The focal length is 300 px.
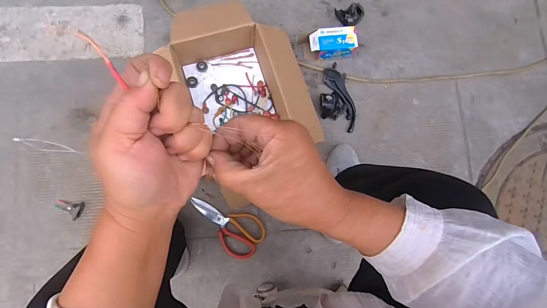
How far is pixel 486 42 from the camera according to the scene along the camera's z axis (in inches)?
34.40

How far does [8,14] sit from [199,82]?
1.759ft

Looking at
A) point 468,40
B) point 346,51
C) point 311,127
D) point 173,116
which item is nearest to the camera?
point 173,116

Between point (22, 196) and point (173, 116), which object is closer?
point (173, 116)

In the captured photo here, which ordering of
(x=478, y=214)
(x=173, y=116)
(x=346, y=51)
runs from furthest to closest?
(x=346, y=51) > (x=478, y=214) > (x=173, y=116)

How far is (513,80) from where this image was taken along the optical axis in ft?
2.90

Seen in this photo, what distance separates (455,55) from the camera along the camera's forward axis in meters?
0.86

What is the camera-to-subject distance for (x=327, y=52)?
0.78 meters

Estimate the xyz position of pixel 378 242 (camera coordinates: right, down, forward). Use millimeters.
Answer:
(86, 73, 242)

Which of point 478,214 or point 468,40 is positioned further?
point 468,40

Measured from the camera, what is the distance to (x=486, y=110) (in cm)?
87.2

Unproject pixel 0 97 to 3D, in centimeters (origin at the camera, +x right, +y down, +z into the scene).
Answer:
(-70.2, -14.4, 76.0)

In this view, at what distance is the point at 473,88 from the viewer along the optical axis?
872mm

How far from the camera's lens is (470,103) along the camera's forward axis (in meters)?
0.86

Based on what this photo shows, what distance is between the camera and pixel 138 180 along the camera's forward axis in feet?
0.66

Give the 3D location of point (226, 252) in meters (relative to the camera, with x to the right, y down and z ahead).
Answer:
(-0.118, 0.251, 0.751)

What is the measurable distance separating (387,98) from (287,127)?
2.246 feet

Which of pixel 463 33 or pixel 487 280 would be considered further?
pixel 463 33

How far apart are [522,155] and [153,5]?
113.8cm

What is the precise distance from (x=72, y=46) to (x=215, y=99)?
40.7 centimetres

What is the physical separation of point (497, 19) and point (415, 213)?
94.1 centimetres

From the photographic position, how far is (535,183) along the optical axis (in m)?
0.87

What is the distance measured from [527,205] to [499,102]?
0.31m
